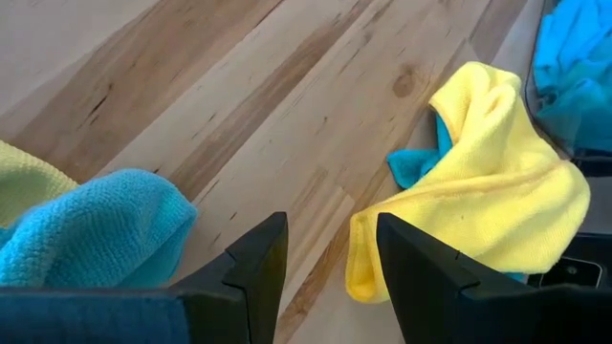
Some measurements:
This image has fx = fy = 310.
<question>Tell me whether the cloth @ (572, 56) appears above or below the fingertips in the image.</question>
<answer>above</answer>
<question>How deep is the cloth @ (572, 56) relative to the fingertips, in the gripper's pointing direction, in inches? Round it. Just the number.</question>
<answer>9</answer>
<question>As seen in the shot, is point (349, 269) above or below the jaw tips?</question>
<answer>below</answer>
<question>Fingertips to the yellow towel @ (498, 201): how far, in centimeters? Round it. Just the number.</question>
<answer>17</answer>
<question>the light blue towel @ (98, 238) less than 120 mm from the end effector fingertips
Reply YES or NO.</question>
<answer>YES</answer>
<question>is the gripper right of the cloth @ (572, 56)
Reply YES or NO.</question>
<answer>NO</answer>
